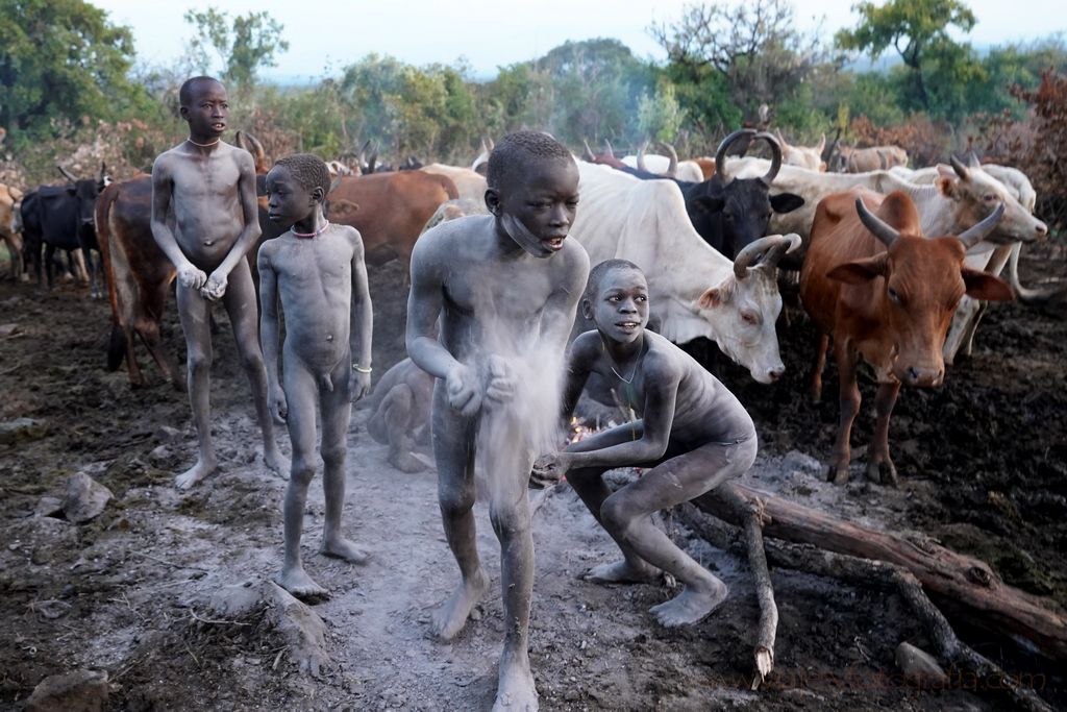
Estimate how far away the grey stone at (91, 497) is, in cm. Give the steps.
Edges: (96, 480), (68, 520)
Physical size ~ 28.0 cm
Size in the image = sqrt((96 - 68)**2 + (520 - 480)**2) = 49 px
Focal length ~ 860 px
Depth = focal length * physical size / size in the image = 860 * 28.0 / 49 = 491.4 cm
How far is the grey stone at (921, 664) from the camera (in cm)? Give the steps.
Edges: (895, 651), (948, 682)
Physical size ~ 24.9 cm
Size in the image = sqrt((948 - 895)**2 + (682 - 651)**2) = 61 px
Depth = focal length * physical size / size in the image = 860 * 24.9 / 61 = 351.0 cm
